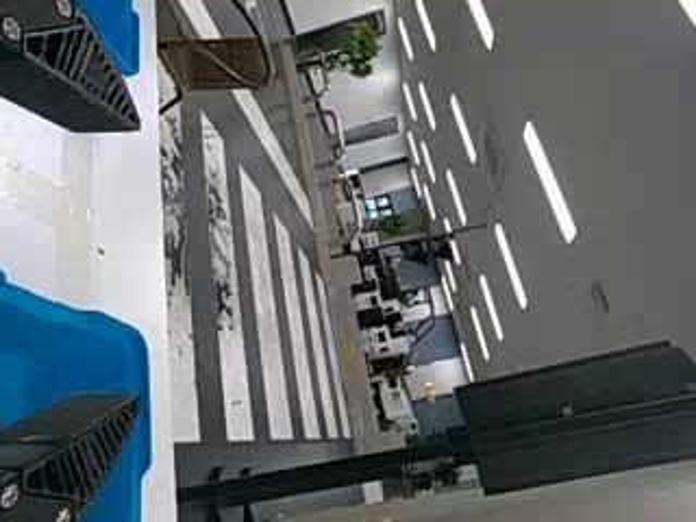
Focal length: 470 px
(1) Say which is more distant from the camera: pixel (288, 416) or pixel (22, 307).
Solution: I think pixel (288, 416).
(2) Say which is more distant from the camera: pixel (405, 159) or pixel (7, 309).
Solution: I think pixel (405, 159).
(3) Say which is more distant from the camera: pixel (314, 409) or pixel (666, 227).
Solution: I think pixel (314, 409).
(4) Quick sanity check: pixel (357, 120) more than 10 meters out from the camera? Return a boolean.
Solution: false
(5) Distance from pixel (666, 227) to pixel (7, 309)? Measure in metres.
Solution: ~3.45 meters
